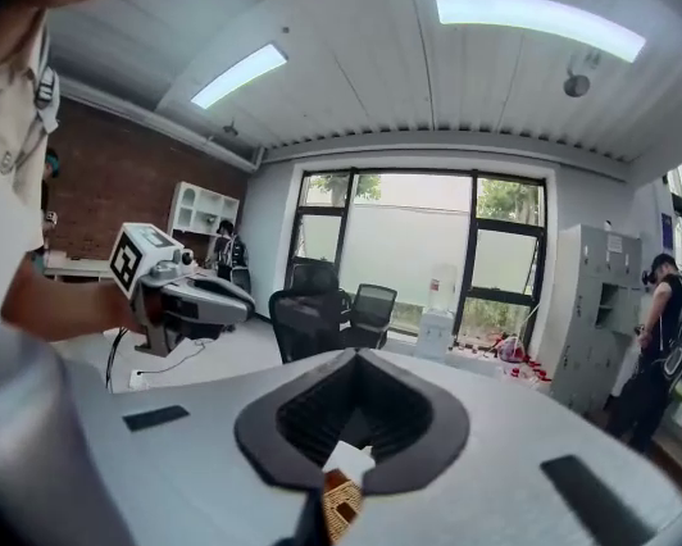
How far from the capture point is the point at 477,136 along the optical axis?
157.1cm

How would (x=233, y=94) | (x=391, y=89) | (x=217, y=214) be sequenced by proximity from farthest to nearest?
(x=217, y=214), (x=233, y=94), (x=391, y=89)

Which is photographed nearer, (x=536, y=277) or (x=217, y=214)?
(x=536, y=277)

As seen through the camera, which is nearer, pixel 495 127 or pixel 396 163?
pixel 495 127

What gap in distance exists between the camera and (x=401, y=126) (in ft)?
6.214

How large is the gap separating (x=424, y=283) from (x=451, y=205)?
1.075 metres

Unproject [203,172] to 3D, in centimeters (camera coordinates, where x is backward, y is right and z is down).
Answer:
(-257.6, -228.0, -158.0)

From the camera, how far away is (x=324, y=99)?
5.420 feet

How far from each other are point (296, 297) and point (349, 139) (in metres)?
2.345

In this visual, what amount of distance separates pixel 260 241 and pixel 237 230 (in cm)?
70.9

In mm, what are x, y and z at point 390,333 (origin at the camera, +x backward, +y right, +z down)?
(-2310, 602, 764)

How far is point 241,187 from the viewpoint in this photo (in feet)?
10.786

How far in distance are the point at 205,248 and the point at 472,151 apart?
13.298 feet

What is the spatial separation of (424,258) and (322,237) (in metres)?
1.577

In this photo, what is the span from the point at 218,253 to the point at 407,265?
113.84 inches

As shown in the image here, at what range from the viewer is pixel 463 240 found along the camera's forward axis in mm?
2083

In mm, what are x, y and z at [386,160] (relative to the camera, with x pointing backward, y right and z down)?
(-2284, 593, -1499)

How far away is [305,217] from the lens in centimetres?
316.0

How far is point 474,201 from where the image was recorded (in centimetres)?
196.8

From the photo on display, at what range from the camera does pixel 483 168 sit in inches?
71.77

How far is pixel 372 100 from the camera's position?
1561 millimetres

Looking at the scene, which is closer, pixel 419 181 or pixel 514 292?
pixel 514 292

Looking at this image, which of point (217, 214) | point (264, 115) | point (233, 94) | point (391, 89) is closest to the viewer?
point (391, 89)
